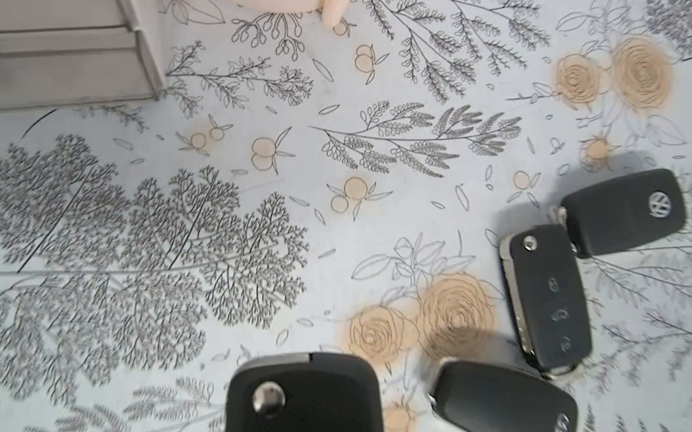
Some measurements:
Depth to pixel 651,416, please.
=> 24.1 cm.
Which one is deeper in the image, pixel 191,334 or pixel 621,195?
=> Pixel 621,195.
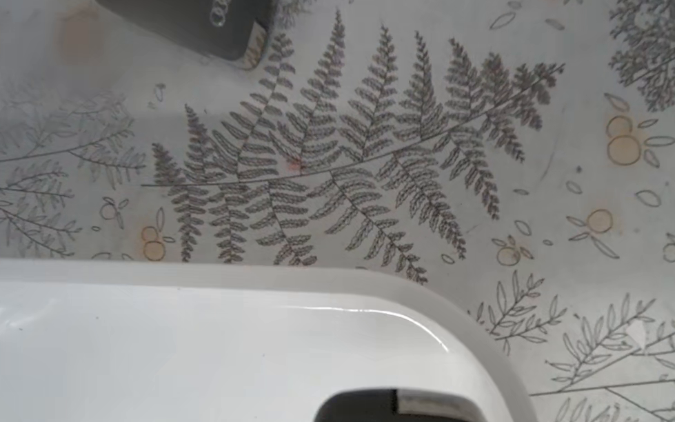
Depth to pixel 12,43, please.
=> 21.7 cm.
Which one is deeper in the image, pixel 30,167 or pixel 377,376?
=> Pixel 30,167.
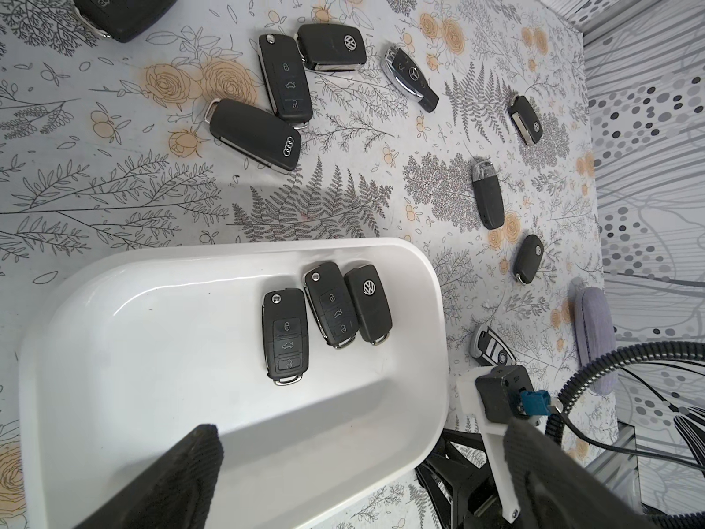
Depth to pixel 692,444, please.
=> 51.5 cm.
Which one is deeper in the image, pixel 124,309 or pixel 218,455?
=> Pixel 124,309.
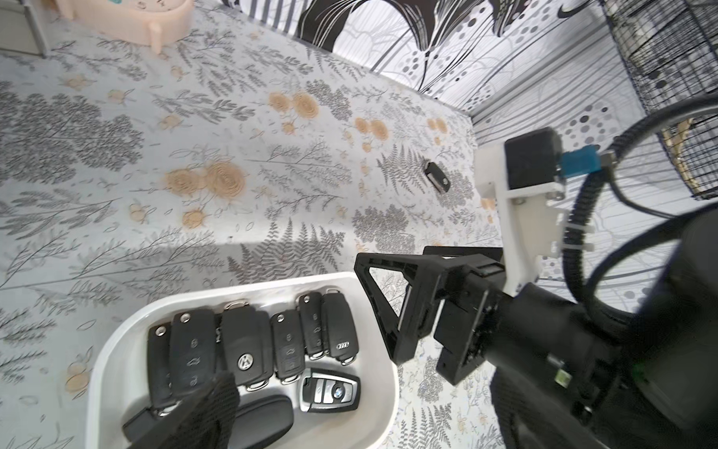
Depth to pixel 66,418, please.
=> 19.6 cm.
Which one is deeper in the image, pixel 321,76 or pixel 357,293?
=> Pixel 321,76.
